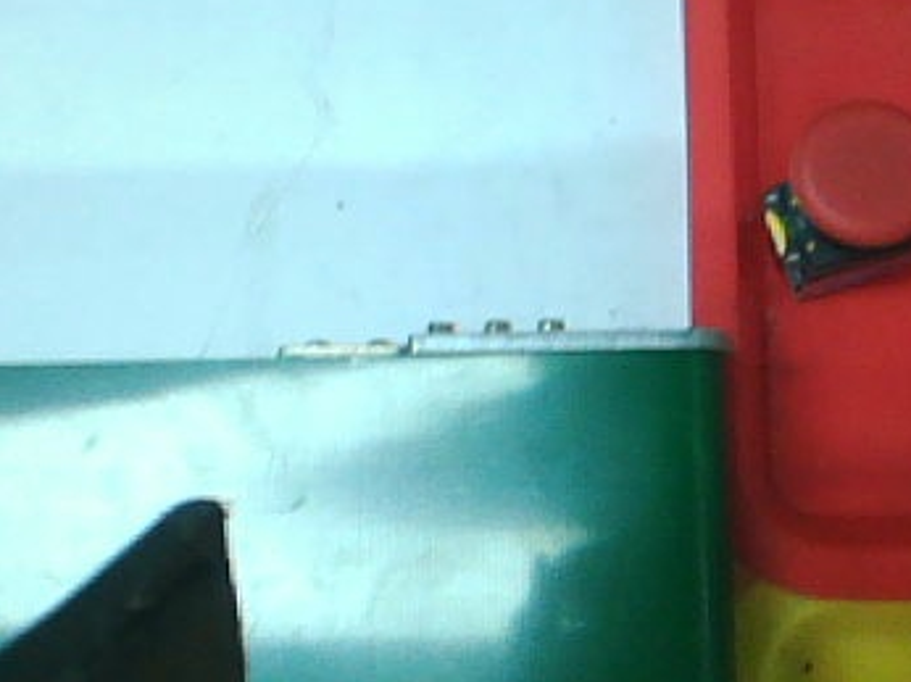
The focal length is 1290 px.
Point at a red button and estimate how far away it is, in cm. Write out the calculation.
Location: (864, 164)
Edge pixels: (867, 104), (867, 246)
Apparent span = 246 - 104 = 142 px
Actual span: about 3.6 cm
Distance from the camera = focal length * actual span / apparent span = 1290 * 3.6 / 142 = 32.7 cm
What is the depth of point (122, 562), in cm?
9.7
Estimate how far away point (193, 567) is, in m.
0.100
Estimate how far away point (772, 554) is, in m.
0.338
